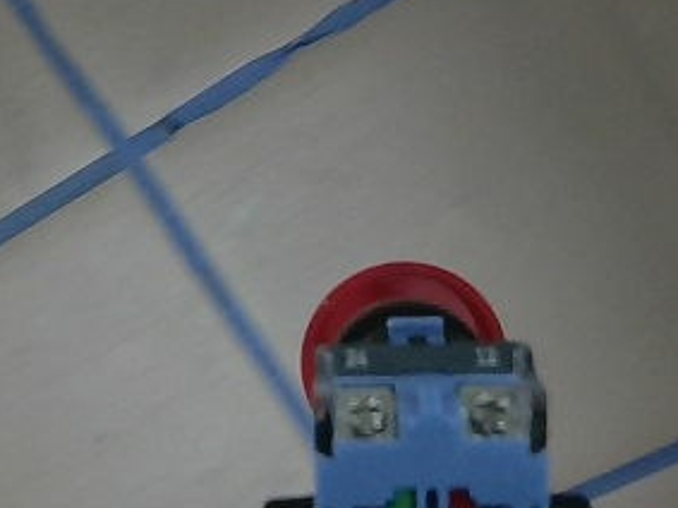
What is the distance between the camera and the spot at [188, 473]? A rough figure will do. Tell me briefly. Somewhere near 55 cm.
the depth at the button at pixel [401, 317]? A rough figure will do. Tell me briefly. Its depth is about 20 cm.
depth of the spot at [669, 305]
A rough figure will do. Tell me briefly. About 48 cm from the camera.
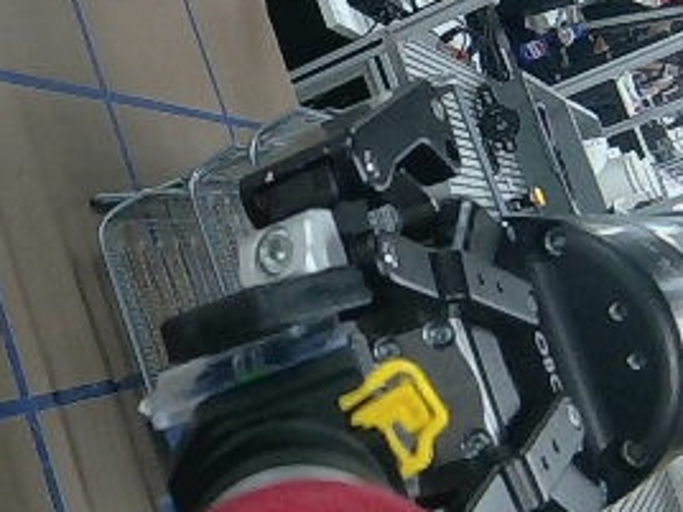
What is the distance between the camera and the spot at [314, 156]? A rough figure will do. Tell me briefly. Somewhere near 24 cm.
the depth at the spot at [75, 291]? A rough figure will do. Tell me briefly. Its depth is about 82 cm.
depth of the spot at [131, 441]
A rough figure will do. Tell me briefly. About 83 cm from the camera.
